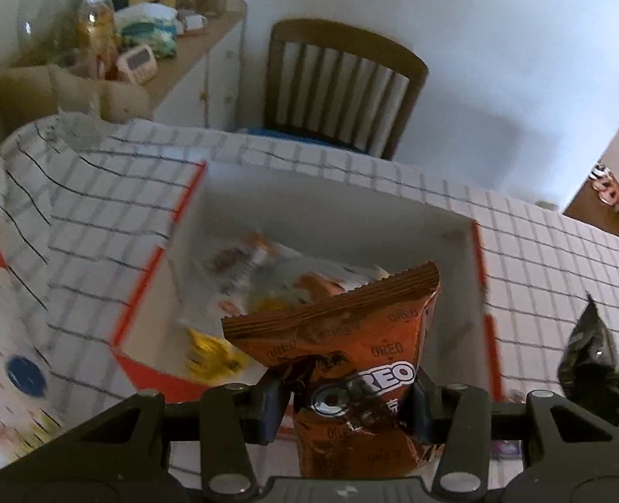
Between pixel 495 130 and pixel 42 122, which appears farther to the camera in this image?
pixel 495 130

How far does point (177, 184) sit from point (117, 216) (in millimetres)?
88

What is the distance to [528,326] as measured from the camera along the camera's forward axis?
16.26 inches

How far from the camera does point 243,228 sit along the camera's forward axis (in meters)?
0.410

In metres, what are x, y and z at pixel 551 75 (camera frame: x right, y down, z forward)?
(0.712, -0.547, 0.936)

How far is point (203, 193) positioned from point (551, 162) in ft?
4.114

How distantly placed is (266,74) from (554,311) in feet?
3.177

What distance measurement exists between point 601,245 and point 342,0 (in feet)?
2.835

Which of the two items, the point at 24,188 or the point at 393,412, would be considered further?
the point at 24,188

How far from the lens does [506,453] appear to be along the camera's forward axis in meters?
0.304

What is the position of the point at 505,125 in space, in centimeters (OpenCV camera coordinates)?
(61.6, -41.4, 109.9)

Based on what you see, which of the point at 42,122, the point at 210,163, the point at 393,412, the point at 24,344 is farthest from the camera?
the point at 42,122

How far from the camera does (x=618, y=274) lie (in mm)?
508

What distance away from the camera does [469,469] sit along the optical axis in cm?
5.7

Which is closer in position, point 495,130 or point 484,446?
point 484,446

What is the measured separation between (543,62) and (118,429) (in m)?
1.259

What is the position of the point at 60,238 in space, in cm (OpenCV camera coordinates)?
(-29.4, -1.9, 39.7)

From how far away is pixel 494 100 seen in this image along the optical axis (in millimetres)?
1045

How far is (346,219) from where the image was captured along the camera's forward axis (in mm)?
388

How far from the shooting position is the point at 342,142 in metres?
1.157

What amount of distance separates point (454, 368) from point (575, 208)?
2.272 metres

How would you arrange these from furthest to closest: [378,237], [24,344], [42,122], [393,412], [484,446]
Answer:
[42,122], [378,237], [24,344], [393,412], [484,446]

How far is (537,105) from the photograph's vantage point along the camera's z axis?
3.350 ft
